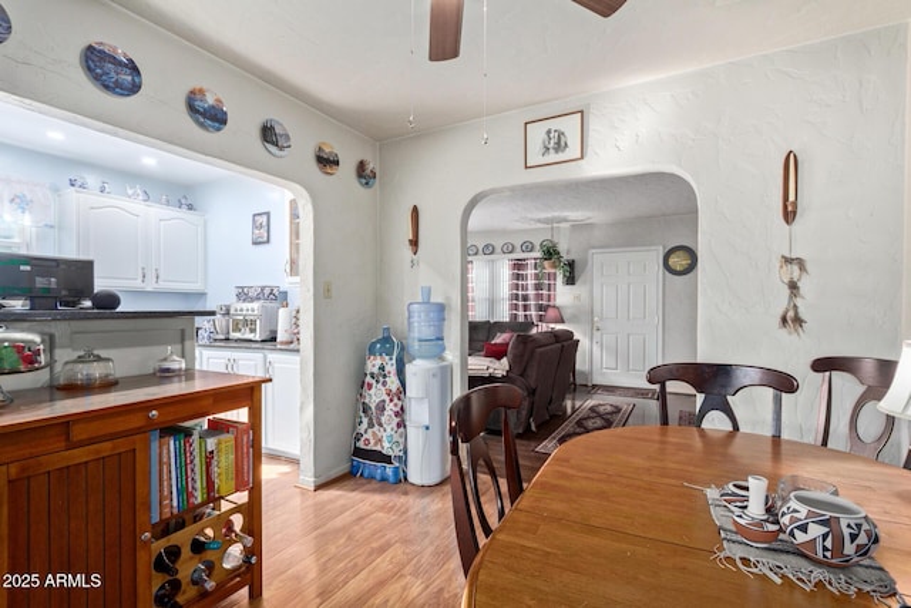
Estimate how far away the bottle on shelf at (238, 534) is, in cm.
183.6
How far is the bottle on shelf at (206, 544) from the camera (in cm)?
170.6
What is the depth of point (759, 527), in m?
0.855
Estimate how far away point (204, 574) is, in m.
1.666
